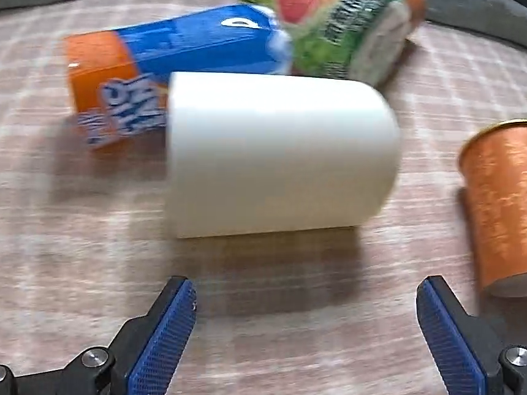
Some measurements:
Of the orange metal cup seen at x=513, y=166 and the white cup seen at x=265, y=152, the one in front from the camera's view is the white cup.
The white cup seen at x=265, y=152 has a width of 6.3 centimetres.
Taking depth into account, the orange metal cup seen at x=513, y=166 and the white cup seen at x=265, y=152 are 12.3 centimetres apart.
